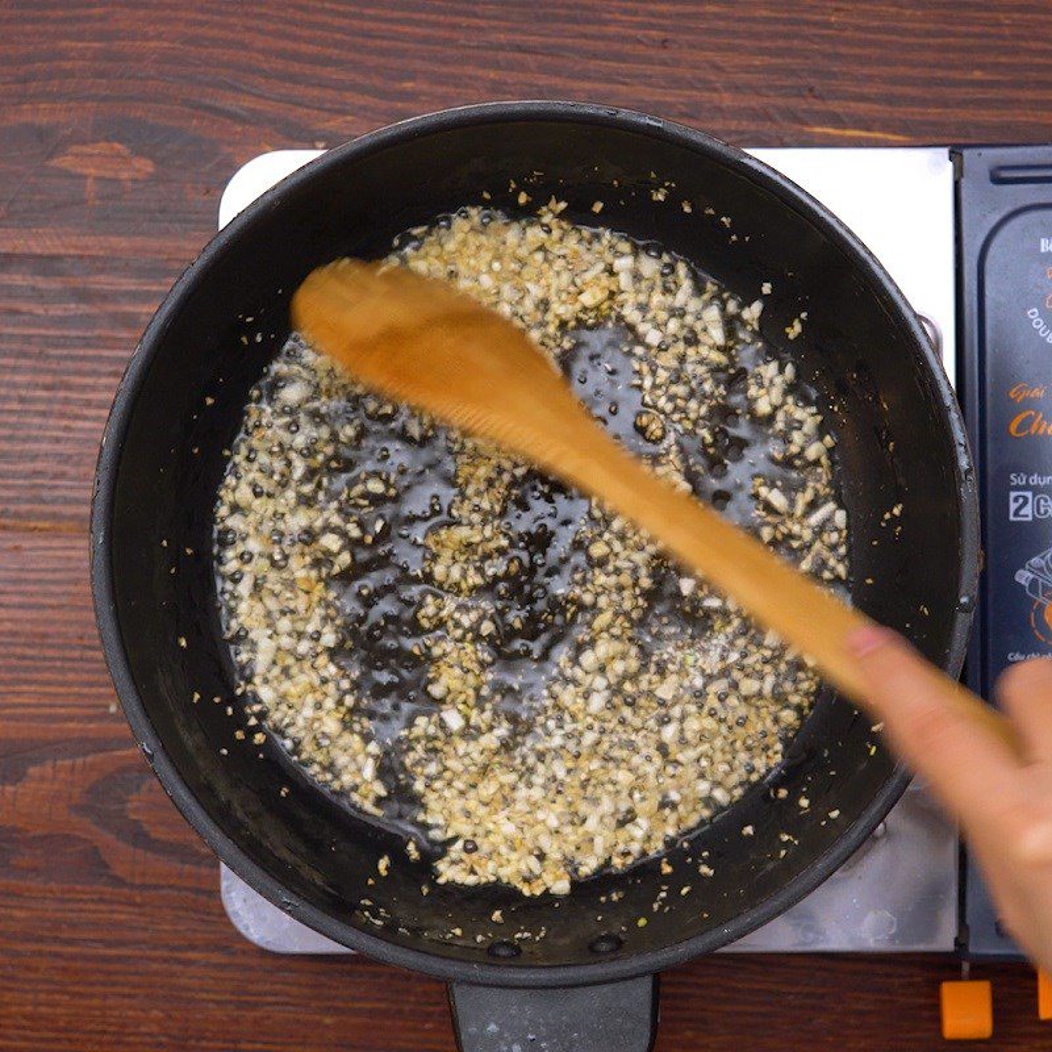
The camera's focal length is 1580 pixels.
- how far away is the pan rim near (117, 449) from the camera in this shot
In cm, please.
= 47.5
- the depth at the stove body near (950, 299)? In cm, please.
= 52.7
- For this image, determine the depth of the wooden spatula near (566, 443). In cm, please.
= 51.8
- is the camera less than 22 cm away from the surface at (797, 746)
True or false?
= False.
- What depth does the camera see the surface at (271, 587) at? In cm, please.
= 55.4
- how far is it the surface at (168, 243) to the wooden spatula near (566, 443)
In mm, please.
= 161
